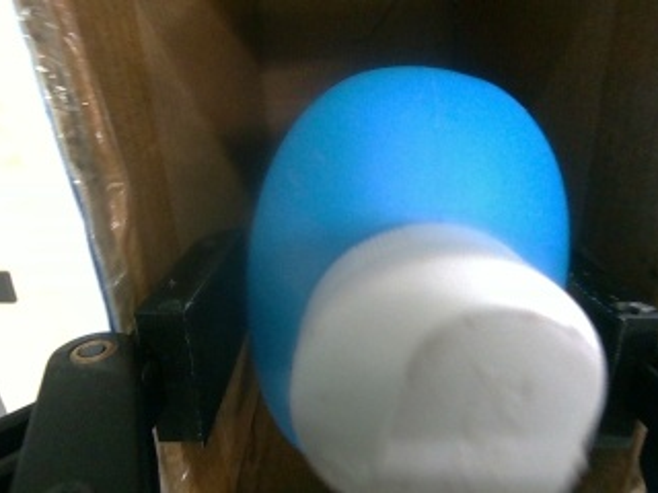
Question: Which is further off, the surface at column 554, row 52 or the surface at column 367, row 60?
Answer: The surface at column 367, row 60

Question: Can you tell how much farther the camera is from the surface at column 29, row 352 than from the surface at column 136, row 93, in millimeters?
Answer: 216mm

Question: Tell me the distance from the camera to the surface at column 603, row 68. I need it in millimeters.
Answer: 90mm

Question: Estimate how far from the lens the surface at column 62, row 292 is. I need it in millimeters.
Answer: 278mm

